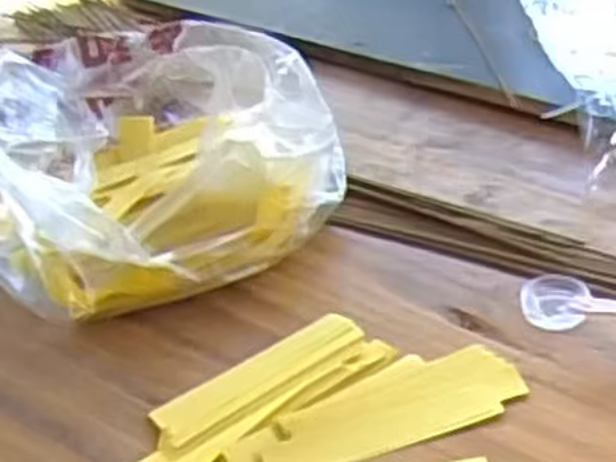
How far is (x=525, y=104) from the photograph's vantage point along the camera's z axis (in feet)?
2.25

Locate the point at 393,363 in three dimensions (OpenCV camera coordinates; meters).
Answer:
(0.044, 0.068, 0.510)

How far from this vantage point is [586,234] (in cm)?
57.5

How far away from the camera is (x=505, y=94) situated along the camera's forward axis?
0.70m

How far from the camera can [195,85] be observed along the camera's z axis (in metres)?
0.69

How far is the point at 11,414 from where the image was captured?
20.57 inches

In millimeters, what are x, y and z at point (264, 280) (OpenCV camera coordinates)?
(-25, 29, 581)

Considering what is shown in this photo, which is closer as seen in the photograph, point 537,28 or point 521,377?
point 521,377

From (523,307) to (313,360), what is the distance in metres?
0.12

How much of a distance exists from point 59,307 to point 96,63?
7.97 inches

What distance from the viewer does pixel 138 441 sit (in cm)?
49.5

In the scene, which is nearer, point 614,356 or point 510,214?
point 614,356

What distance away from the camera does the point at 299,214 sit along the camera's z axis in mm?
581

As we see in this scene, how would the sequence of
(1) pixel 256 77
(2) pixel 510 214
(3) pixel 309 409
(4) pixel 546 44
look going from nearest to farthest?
(3) pixel 309 409, (2) pixel 510 214, (1) pixel 256 77, (4) pixel 546 44

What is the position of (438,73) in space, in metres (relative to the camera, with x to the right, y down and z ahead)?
(0.100, -0.121, 0.746)

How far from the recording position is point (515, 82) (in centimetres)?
70.5

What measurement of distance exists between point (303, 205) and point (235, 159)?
0.05 m

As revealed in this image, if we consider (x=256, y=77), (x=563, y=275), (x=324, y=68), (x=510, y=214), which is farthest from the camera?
(x=324, y=68)

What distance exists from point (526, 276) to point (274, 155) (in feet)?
0.52

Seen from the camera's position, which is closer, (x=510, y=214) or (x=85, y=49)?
(x=510, y=214)

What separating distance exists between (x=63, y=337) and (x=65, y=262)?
0.137 ft

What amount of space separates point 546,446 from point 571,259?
14.0cm

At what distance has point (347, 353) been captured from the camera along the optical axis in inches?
20.30
